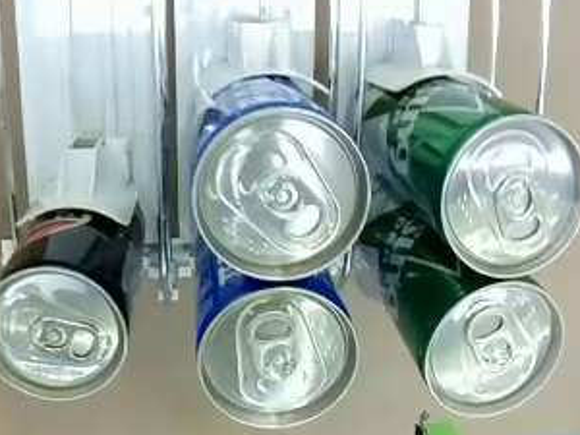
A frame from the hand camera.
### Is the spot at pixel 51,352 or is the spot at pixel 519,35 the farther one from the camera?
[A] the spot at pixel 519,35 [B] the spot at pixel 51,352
A

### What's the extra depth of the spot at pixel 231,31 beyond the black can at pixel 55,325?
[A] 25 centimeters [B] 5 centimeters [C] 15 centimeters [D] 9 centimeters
D

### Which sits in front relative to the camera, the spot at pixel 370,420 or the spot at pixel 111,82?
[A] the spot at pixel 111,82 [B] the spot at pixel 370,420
A

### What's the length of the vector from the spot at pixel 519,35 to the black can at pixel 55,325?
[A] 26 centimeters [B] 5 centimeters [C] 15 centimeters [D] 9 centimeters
A

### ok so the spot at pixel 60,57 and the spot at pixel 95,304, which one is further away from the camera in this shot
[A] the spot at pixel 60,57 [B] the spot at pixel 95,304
A

